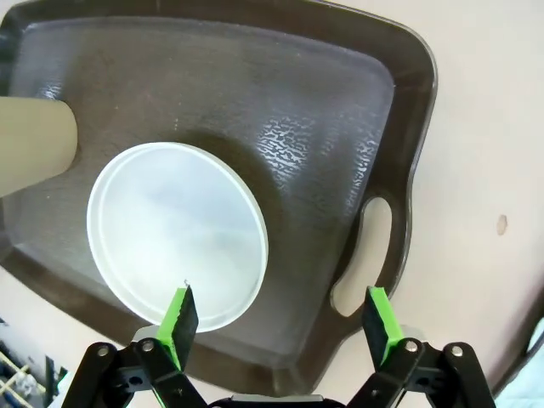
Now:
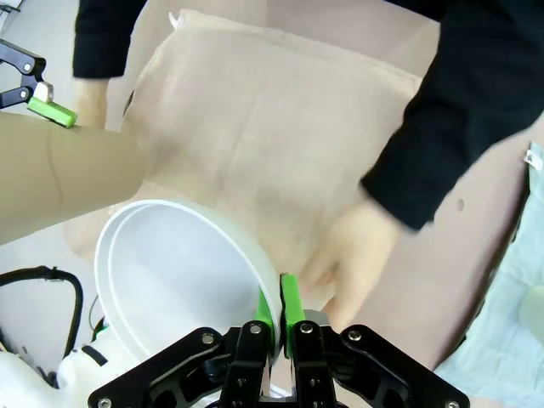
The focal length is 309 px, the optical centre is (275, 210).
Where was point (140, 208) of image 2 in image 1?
moved
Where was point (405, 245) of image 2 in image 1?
[407, 302]
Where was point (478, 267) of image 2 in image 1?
[520, 310]
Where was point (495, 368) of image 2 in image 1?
out of view
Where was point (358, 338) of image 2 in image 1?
on the gripper
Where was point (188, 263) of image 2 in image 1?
out of view
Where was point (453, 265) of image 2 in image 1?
[484, 316]
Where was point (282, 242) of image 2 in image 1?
hidden
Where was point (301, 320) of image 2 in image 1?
on the gripper
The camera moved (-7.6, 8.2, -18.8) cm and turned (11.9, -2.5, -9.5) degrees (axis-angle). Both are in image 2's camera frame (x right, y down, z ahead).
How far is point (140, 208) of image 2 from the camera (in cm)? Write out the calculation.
Same point in image 1: it moved, so can't triangulate
Estimated depth ~ 14.3 cm
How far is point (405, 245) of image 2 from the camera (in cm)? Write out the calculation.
Same point in image 1: (407, 302)
Lens distortion: too large to triangulate
Estimated depth ~ 37.6 cm
